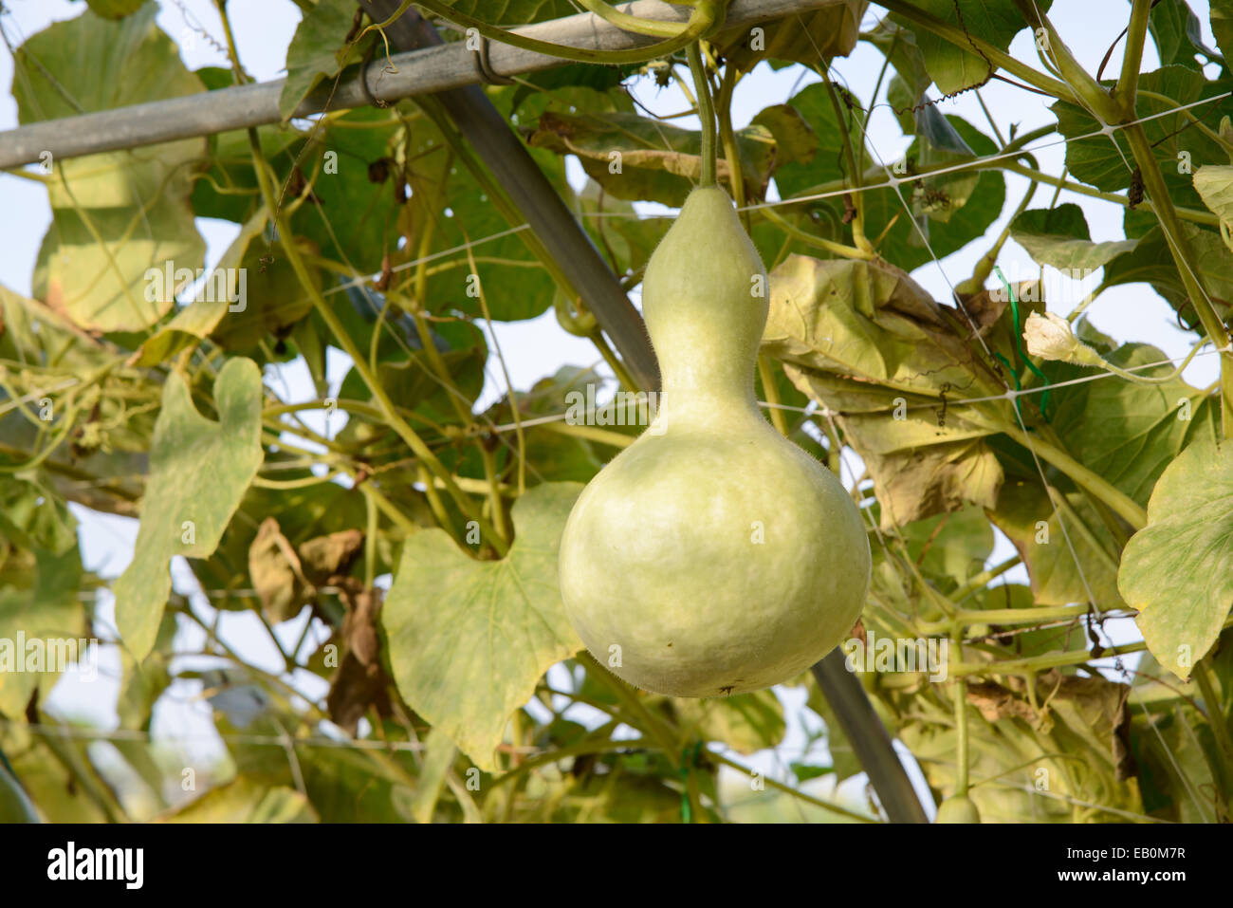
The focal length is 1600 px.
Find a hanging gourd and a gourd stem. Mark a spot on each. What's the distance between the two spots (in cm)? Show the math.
Hanging gourd: pixel (713, 495), depth ≈ 78.4 cm
Gourd stem: pixel (704, 114), depth ≈ 83.0 cm
Offset across the image ≈ 19.7 cm
Depth offset = 83.0 - 78.4 = 4.6 cm
Straight-line distance = √(offset across the image² + depth offset²) = √(19.7² + 4.6²) = 20.2 cm
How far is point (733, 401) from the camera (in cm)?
86.7
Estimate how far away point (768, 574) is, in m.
0.771
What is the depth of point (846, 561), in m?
0.797
